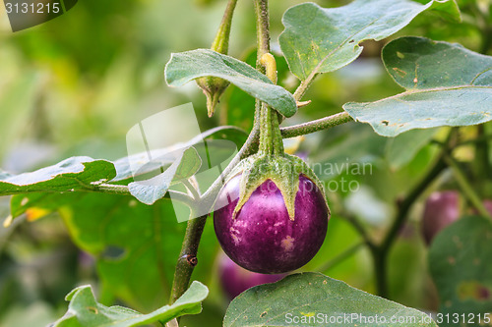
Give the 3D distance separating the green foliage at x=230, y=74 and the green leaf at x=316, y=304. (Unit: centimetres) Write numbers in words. Eleven centimetres.
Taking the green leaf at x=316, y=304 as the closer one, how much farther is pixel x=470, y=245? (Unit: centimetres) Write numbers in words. Seventeen centimetres.
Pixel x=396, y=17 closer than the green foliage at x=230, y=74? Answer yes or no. No.
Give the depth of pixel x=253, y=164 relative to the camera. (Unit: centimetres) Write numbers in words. Forty centimetres.
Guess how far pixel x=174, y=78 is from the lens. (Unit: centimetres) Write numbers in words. Thirty-seven centimetres.
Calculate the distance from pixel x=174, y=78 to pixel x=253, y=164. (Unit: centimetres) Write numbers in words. Six centimetres.
